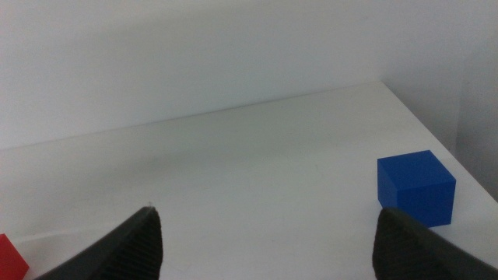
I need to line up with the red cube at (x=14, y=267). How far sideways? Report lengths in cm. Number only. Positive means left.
24.1
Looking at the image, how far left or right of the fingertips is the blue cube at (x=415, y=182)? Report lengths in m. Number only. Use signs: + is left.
-0.131
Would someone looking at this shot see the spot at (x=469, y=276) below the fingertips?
yes
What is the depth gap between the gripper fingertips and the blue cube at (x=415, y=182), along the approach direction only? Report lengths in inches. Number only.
6.4
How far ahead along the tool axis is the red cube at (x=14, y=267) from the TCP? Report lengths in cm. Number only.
18.3
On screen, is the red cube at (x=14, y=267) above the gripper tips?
no
